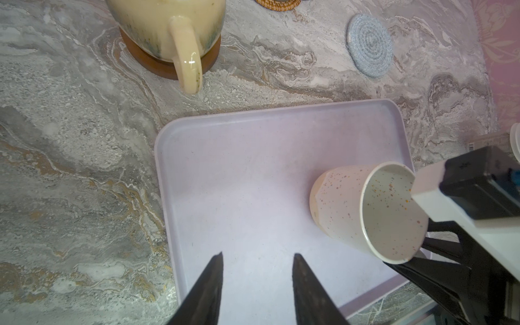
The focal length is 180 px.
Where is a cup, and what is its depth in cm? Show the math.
Position in the image: (361, 188)
Endpoints: (353, 247), (391, 161)
Size in pixels = √((391 − 353)² + (247 − 161)²) = 94 px
Actual size ≈ 8.8 cm
Depth = focal length × actual size ÷ size in pixels = 180 × 8.8 ÷ 94 = 16.9 cm
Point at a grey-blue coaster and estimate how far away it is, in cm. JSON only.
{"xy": [369, 41], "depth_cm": 31.9}
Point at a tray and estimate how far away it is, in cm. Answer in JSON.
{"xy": [241, 165], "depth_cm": 22.7}
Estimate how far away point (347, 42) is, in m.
0.308
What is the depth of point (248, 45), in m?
0.251
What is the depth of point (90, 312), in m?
0.170
